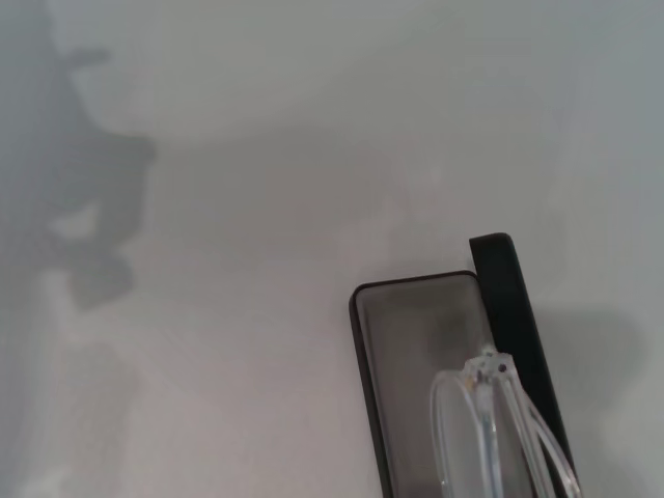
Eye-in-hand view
Which one is closer up, the spot at 628,80 or the grey tray at 420,364?
A. the grey tray at 420,364
B. the spot at 628,80
-> A
Compare the depth of the spot at 512,288 and the spot at 142,83. Which is farther?
A. the spot at 512,288
B. the spot at 142,83
-> B
Work out whether the spot at 236,366 or the spot at 349,98 is the more distant one.
A. the spot at 349,98
B. the spot at 236,366
-> A
Camera-to-spot at 370,158 range?
A. 344 millimeters
B. 156 millimeters
C. 71 millimeters
-> A
How far away does the spot at 548,239 sit from the point where this was shot?
A. 201 millimeters
B. 989 millimeters
C. 581 millimeters
D. 342 millimeters
-> D
